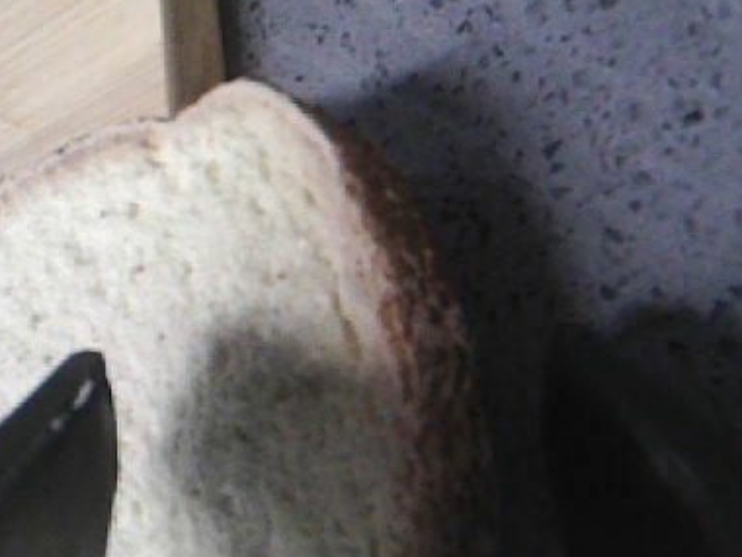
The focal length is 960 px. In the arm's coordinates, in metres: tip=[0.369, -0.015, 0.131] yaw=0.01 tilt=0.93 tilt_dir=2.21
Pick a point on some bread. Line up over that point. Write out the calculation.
Bread: pixel (248, 290)
Going straight down, the gripper lands at: (345, 411)
Error right in the image: about -0.015 m
Error up in the image: about 0.017 m
Image right, in the arm's axes = (cos(yaw), sin(yaw)) = (cos(0.01), sin(0.01)) = (1.000, 0.010)
Image up, in the arm's axes = (-sin(yaw), cos(yaw)) = (-0.010, 1.000)
Move = error right * image right + error up * image up = -0.015 * (1.000, 0.010) + 0.017 * (-0.010, 1.000) = (-0.015, 0.017) m
Target = tip + move = (0.369, -0.015) + (-0.015, 0.017) = (0.354, 0.002) m
Length of the move = sqrt((-0.015)^2 + 0.017^2) = 0.023 m
Lined up before the move (within 0.02 m)? 0.023 >= 0.02, so no
